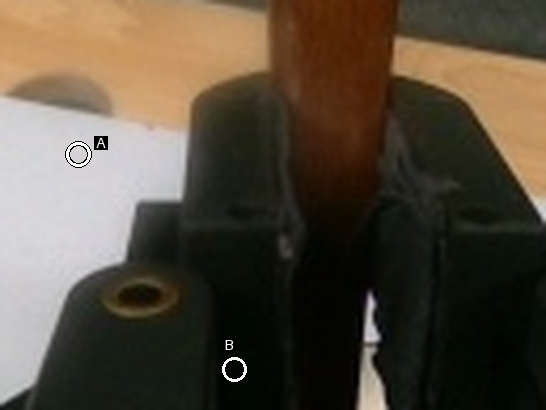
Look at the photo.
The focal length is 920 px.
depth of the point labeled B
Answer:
approx. 0.081 meters
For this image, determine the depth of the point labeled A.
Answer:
approx. 0.356 meters
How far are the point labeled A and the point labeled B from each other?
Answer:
approx. 0.286 meters
